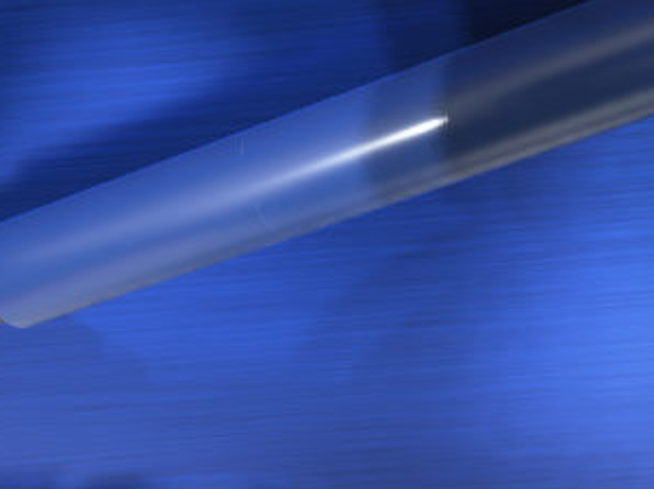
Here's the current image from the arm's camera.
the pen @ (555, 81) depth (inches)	2.7
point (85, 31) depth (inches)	3.1
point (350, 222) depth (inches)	3.6
